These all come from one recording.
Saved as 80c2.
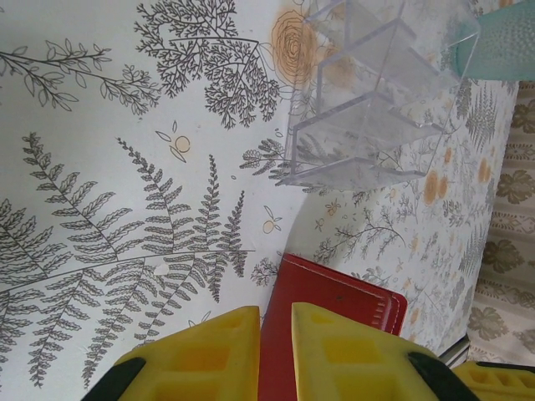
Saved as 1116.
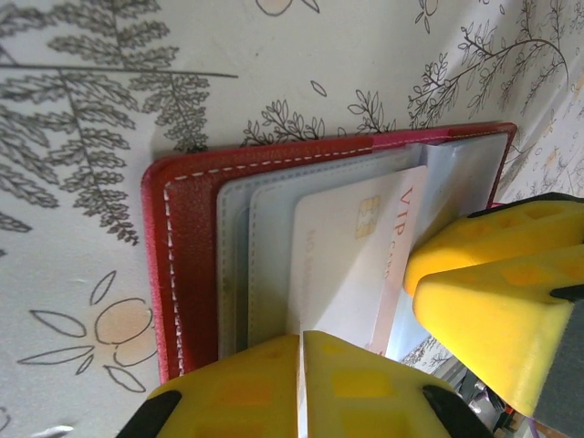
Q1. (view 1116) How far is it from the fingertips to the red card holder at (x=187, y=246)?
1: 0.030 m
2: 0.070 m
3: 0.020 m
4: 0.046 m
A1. 4

